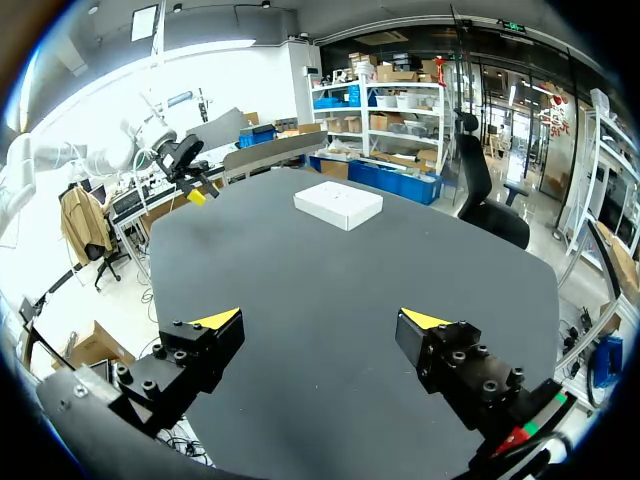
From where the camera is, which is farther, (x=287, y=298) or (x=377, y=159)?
(x=377, y=159)

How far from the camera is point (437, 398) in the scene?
16.8 centimetres

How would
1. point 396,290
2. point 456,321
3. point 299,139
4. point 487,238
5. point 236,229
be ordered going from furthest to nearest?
point 299,139
point 236,229
point 487,238
point 396,290
point 456,321

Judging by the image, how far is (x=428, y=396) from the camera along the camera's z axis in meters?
0.174

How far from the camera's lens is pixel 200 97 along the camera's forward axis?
1.336 meters

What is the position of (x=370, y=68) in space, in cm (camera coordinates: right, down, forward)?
(68.1, -242.8, 218.1)

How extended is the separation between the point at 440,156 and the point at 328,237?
2378mm

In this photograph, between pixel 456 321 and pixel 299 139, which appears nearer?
pixel 456 321

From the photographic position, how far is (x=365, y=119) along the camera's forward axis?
103.83 inches

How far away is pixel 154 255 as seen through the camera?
46.0cm

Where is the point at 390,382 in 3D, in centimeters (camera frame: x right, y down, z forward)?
(8.1, 16.9, 20.0)

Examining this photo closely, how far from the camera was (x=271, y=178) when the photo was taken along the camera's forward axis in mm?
872

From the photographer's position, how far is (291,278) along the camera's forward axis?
0.364 m

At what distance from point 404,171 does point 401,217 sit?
2151 mm

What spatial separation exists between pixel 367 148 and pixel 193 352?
3236 millimetres

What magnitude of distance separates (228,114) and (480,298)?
3664 mm

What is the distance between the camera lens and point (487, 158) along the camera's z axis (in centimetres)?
368.3

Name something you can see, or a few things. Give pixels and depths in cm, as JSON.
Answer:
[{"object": "box", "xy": [338, 203], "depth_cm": 51.5}]
